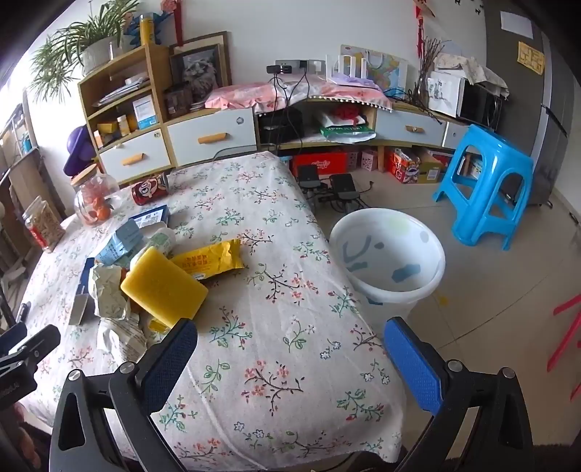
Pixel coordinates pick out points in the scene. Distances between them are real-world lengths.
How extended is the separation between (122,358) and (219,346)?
122 millimetres

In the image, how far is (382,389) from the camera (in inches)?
6.63

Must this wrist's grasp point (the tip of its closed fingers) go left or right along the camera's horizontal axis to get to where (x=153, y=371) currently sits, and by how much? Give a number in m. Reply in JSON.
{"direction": "left", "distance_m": 0.053}

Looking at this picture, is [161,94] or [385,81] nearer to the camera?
[161,94]

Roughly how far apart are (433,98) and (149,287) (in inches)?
61.93

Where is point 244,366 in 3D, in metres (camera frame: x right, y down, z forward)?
(-0.045, 0.107, 0.194)

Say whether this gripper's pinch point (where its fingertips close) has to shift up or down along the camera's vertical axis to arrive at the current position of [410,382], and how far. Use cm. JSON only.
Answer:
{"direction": "down", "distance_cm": 1.7}

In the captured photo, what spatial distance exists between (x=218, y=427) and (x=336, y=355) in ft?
0.431

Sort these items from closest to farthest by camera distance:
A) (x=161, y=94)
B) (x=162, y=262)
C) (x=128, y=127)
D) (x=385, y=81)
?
(x=162, y=262) → (x=161, y=94) → (x=128, y=127) → (x=385, y=81)

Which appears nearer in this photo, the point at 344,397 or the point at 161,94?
the point at 344,397

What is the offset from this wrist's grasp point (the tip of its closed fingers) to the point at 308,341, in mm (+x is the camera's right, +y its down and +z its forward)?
(15, 48, 80)

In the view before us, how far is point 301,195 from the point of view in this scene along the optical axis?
1.346 ft

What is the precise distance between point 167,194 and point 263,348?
406mm

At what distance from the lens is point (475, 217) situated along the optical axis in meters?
0.661

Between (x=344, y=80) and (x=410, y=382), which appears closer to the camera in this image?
(x=410, y=382)

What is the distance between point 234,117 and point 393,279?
0.809m

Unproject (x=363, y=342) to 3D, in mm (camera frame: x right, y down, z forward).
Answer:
(71, 87, 204)

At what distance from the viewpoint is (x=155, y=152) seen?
772mm

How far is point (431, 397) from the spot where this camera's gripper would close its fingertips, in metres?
0.089

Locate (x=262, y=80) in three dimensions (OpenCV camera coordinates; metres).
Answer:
(-0.148, -0.884, 0.869)

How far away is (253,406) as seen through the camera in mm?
165

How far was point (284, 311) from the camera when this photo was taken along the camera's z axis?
9.26 inches

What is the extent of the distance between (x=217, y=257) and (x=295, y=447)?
23.9cm

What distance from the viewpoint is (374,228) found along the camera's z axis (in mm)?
398

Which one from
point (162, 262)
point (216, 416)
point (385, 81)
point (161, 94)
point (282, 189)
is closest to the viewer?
point (216, 416)

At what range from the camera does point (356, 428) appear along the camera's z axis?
15.3 centimetres

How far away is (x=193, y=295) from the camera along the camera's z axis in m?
0.218
